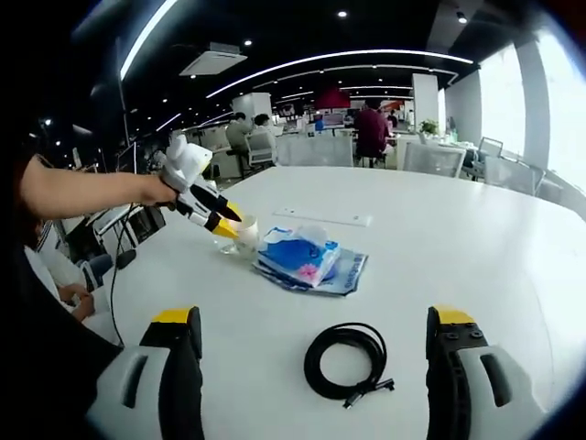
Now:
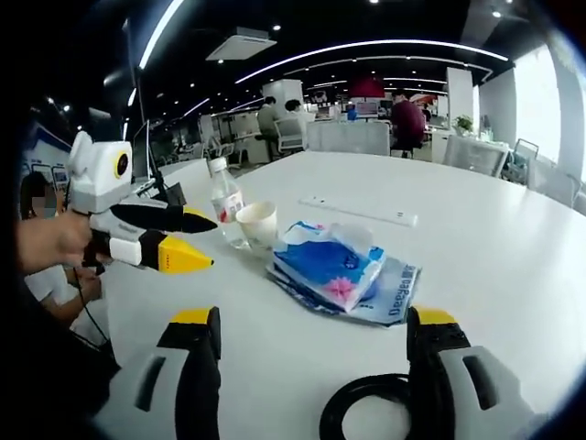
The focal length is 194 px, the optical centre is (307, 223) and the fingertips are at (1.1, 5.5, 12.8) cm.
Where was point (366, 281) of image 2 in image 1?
[324, 264]
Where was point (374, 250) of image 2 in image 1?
[331, 243]
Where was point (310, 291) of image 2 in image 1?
[287, 276]
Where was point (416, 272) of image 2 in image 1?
[364, 258]
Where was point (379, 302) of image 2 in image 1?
[337, 279]
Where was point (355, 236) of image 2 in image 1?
[315, 234]
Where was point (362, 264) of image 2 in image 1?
[321, 253]
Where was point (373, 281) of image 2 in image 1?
[332, 266]
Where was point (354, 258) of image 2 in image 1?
[316, 250]
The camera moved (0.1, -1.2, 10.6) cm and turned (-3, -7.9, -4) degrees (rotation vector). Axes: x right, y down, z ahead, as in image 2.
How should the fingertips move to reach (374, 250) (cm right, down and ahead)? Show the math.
Match in image 1: (331, 243)
Lens distortion: too large to triangulate
Estimated depth ≈ 25.1 cm
Right of the camera ≈ 9.2 cm
Down from the camera ≈ 3.7 cm
Offset = (right, down, depth) - fingertips = (9.2, 3.7, 25.1) - (1.1, 5.5, 12.8) = (8.1, -1.8, 12.3) cm
Between the fingers? no
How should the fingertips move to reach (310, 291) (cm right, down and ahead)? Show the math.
Match in image 1: (287, 276)
Lens distortion: small
Corrected for the turn = (287, 276) rotated by (3, 7.9, 4) degrees = (311, 264)
Disparity in y = 264 - 291 = -27 px
Pixels from centre = 264 - 223 = 41 px
Depth = (focal length × move down - pixels from centre × move ahead) / disparity = (194 × (-1.2) - 41 × 10.6) / (-27) = (-232.8 - 434.6) / (-27) = -667.4 / (-27) = 24.7 cm
Right of the camera ≈ 0.4 cm
Down from the camera ≈ 9.0 cm
Offset = (right, down, depth) - fingertips = (0.4, 9.0, 24.7) - (1.1, 5.5, 12.8) = (-0.7, 3.5, 11.9) cm
Between the fingers? no
